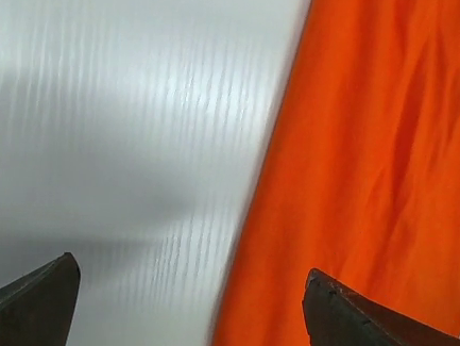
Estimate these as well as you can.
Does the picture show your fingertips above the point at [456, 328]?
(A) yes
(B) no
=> A
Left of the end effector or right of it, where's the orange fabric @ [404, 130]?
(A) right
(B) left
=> A
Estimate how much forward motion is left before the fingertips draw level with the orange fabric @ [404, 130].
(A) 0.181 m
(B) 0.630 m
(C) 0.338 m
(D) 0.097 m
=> D
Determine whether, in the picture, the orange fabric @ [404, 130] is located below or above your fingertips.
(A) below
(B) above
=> B
